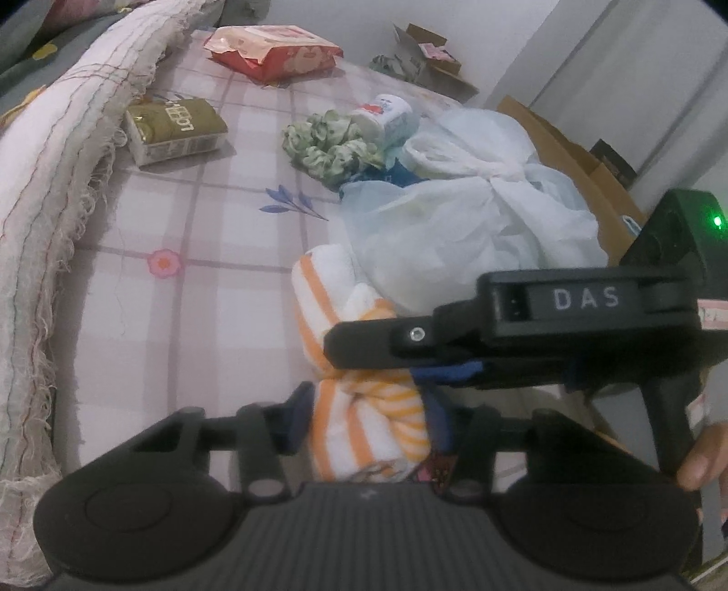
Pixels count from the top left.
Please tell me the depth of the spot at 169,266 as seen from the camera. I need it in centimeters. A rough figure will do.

17 centimeters, roughly.

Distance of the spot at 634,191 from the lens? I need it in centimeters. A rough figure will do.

It's about 104 centimeters away.

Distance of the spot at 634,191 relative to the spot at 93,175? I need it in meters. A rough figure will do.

Estimated: 1.63 meters.

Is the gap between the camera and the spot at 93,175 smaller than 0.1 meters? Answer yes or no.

no

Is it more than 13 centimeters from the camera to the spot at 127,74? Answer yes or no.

yes

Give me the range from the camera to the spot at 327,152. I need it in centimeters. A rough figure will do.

I'd estimate 26 centimeters.

